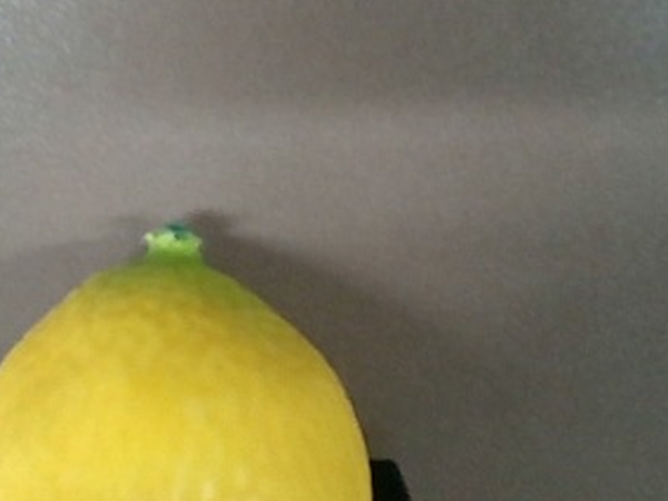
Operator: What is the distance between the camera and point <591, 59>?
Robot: 6 inches
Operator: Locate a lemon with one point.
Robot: <156, 478>
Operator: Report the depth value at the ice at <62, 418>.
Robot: not in this picture
